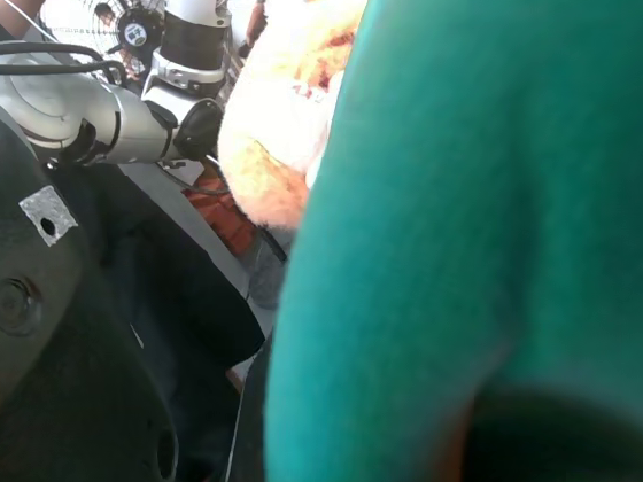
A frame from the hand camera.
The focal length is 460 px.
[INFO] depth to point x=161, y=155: 40.9 centimetres.
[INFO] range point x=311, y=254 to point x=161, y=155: 38.6 centimetres.
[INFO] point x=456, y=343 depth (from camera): 5.9 centimetres.
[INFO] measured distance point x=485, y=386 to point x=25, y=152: 24.0 centimetres.
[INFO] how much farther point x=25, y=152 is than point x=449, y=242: 16.4 centimetres.
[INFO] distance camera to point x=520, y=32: 5.4 centimetres.
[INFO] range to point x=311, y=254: 6.0 centimetres.
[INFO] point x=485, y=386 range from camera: 6.5 centimetres.
